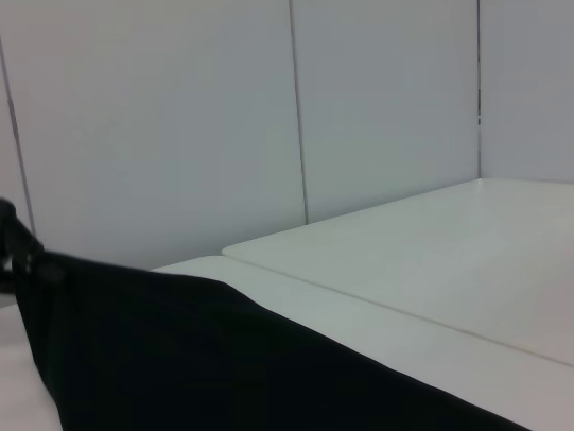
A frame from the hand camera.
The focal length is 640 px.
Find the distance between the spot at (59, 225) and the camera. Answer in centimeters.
Maybe 81.4 cm.
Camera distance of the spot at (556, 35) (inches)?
The spot at (556, 35) sits about 42.5 in away.
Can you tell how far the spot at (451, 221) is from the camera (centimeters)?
Close to 94.3 cm.
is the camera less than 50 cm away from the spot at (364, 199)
no
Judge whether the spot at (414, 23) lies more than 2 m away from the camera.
no
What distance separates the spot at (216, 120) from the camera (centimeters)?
The spot at (216, 120) sits about 91.4 cm away.
